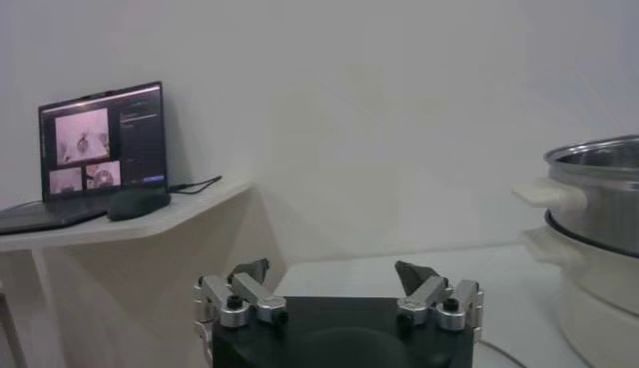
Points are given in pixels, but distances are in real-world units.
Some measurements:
Measured point to point, the spot at pixel 184,122 and the spot at pixel 307,80 are 12.3 inches apart.
Looking through the camera, the spot at pixel 76,241 is about 18.0 inches away.
The spot at pixel 159,247 appears at a camera distance of 32.8 inches.
For the spot at pixel 611,231 versus the spot at pixel 347,232, closer to the camera is the spot at pixel 611,231.
